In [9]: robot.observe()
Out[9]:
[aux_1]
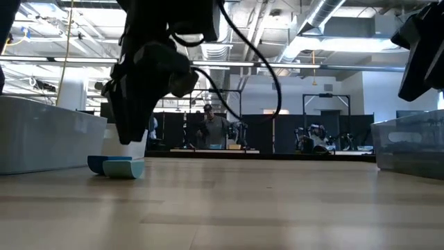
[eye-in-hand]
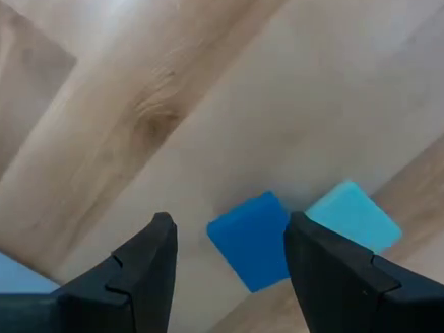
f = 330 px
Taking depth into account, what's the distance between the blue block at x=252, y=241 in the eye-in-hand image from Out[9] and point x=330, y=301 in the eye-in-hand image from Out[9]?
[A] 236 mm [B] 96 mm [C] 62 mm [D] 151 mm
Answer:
[C]
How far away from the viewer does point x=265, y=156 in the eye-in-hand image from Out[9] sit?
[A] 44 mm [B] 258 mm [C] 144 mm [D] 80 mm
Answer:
[C]
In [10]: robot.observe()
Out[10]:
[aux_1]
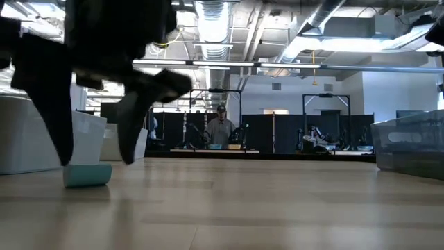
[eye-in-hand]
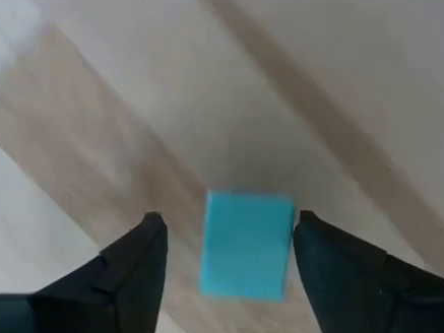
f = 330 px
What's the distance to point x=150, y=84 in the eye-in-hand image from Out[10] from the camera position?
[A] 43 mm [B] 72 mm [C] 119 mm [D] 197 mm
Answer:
[C]
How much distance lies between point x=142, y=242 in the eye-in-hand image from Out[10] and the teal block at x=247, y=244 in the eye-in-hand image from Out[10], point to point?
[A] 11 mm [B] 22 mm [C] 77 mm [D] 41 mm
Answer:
[D]
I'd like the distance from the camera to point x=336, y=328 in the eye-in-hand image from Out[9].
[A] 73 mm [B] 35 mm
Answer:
[A]
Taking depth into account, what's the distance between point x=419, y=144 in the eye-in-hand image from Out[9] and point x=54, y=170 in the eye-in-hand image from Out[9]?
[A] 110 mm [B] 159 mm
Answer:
[B]
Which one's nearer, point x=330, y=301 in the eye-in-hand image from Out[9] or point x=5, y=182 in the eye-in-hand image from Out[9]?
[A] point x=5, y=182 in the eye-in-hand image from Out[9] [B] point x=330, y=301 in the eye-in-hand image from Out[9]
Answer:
[B]
